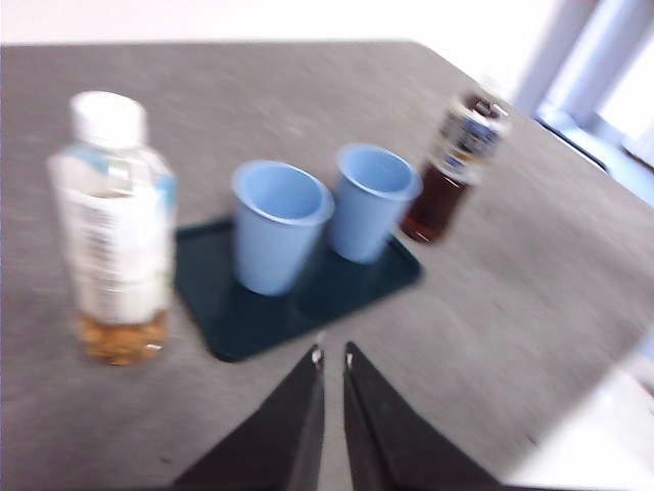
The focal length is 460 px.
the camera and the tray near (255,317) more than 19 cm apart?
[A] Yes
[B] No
A
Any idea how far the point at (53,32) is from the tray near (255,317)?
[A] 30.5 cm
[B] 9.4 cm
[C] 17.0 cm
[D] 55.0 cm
D
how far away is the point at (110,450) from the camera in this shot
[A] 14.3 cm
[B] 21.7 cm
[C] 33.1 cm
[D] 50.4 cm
C
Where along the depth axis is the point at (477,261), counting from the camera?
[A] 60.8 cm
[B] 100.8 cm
A
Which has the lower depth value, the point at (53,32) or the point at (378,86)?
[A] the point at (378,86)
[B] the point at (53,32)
B
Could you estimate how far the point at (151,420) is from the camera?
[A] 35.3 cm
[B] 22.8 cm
A
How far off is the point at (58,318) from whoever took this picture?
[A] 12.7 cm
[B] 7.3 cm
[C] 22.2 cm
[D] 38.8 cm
D
